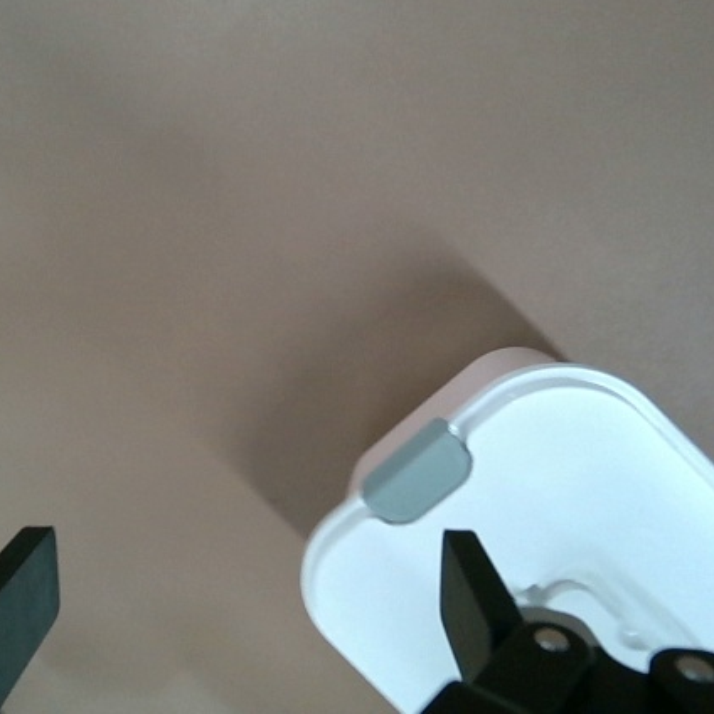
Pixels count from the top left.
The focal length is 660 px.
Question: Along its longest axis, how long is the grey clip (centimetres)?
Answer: 6.5

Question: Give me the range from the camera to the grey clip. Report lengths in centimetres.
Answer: 36.0

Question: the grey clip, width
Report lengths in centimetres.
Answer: 3.6

